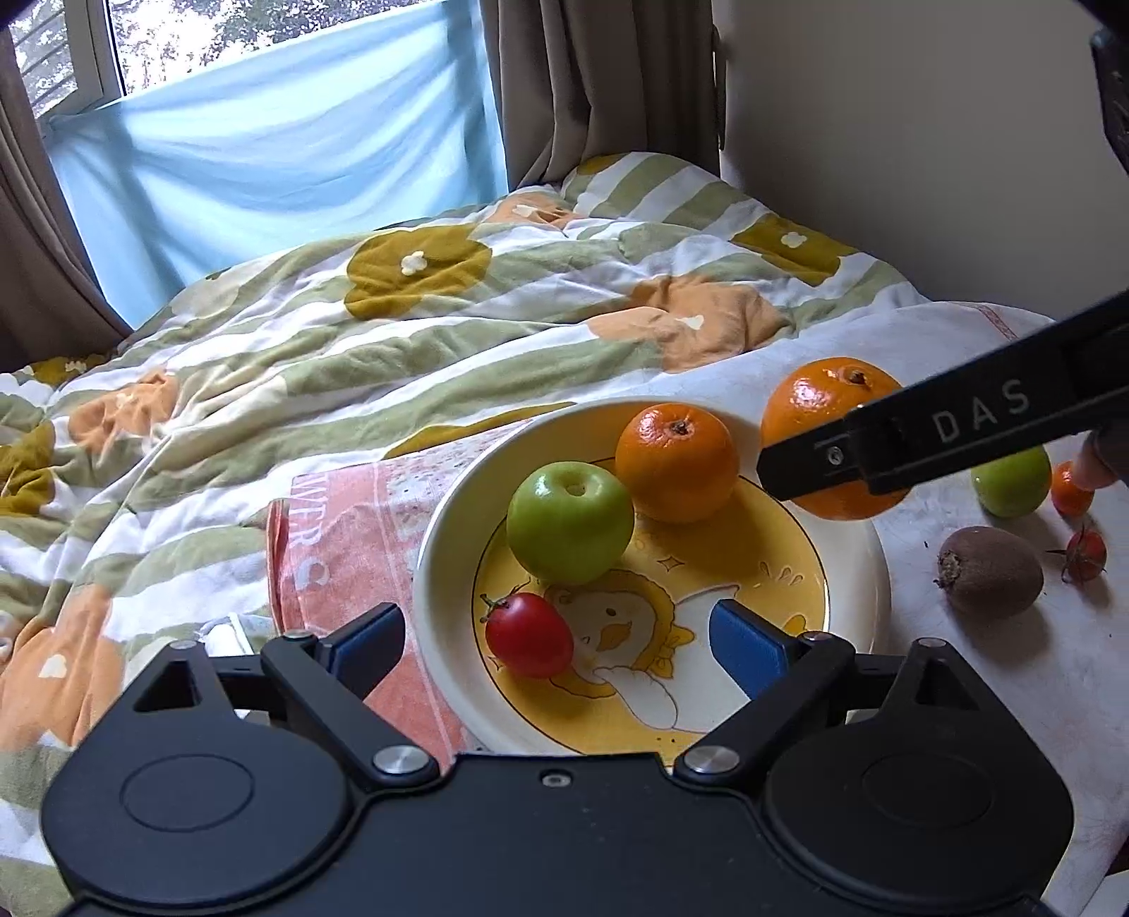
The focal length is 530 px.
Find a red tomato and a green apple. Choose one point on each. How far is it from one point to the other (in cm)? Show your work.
Red tomato: pixel (530, 633), depth ≈ 19.4 cm
Green apple: pixel (570, 523), depth ≈ 20.3 cm
Offset in the image plane ≈ 4.4 cm
Depth offset = 20.3 - 19.4 = 0.9 cm
Total distance = √(offset in the image plane² + depth offset²) = √(4.4² + 0.9²) = 4.5 cm
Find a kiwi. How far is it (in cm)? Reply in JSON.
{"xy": [988, 570], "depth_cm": 18.3}
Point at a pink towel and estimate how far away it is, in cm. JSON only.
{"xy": [339, 515], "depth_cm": 27.9}
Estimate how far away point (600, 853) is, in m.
0.047
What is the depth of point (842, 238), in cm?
102.1
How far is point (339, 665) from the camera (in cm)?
10.4
